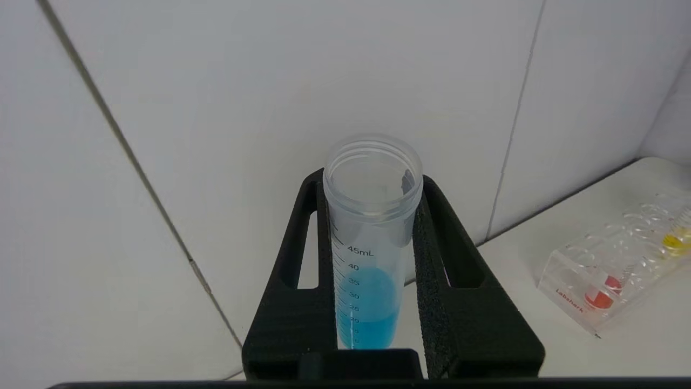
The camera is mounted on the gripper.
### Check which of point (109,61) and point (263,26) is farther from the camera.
Point (263,26).

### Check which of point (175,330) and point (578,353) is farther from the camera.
Point (578,353).

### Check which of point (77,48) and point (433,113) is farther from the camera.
Point (433,113).

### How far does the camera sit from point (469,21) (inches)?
About 13 inches.

